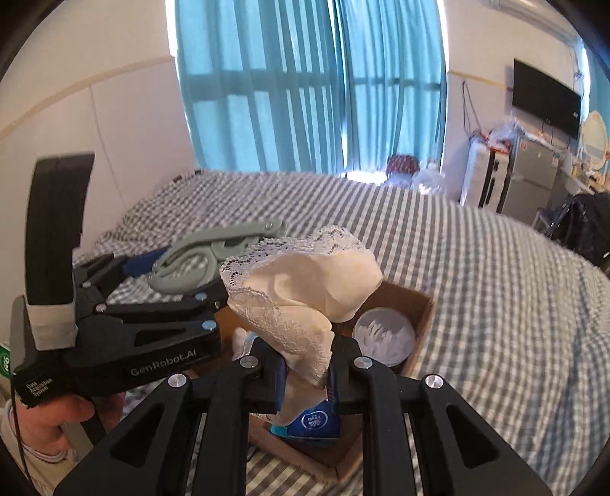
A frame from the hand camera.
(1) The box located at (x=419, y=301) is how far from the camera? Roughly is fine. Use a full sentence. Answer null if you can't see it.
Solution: Judging by eye, the box located at (x=419, y=301) is 210 mm from the camera.
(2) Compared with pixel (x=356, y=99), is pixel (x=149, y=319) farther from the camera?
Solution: No.
